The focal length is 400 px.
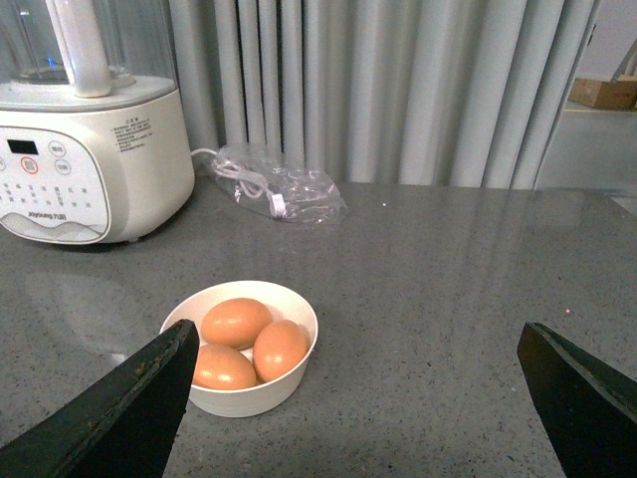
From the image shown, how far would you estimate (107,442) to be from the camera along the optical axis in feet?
0.217

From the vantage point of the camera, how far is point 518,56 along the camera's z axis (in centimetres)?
57.1

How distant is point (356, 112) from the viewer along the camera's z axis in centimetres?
64.9

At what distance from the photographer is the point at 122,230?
455 mm

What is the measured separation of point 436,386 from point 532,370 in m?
0.235

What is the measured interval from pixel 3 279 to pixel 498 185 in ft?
2.358

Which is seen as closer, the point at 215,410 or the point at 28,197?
the point at 215,410

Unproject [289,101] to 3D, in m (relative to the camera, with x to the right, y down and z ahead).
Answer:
(-0.047, -0.225, 0.624)

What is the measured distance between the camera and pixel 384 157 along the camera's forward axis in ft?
2.308

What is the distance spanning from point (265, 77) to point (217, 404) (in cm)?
49.8

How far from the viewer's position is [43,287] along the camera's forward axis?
41.6 centimetres

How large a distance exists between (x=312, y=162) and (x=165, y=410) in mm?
625

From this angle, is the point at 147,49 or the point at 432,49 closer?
the point at 147,49

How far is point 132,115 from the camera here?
421mm

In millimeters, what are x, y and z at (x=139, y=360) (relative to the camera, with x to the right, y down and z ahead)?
(-37, 24, 81)

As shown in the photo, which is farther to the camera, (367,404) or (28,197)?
(28,197)

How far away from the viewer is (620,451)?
0.070m

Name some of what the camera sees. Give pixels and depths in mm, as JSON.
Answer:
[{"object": "bowl", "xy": [249, 397], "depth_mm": 260}]
